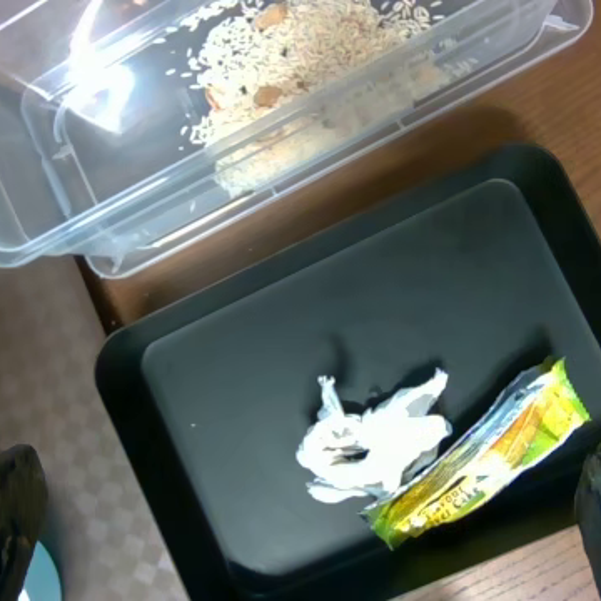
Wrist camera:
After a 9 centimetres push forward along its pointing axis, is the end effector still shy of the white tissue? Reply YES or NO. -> YES
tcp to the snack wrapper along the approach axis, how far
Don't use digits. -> Fifteen centimetres
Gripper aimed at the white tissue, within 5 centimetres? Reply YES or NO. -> NO
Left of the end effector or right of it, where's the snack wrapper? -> Right
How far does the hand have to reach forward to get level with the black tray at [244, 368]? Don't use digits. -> Twenty-one centimetres
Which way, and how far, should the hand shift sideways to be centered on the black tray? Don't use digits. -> Four centimetres to the left
